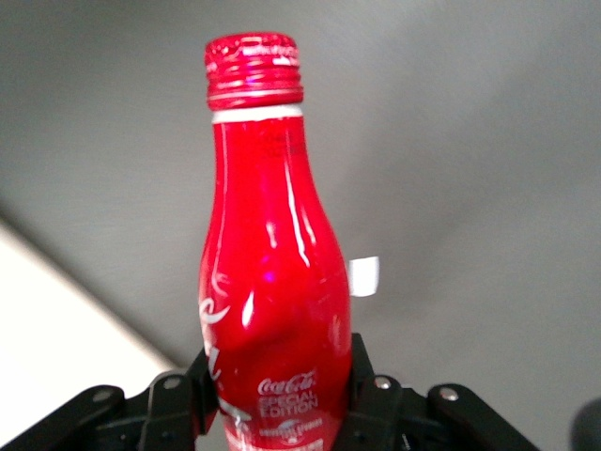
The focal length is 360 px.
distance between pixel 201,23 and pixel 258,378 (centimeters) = 21
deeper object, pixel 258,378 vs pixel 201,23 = pixel 201,23
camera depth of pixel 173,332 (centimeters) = 27
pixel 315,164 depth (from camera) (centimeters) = 24
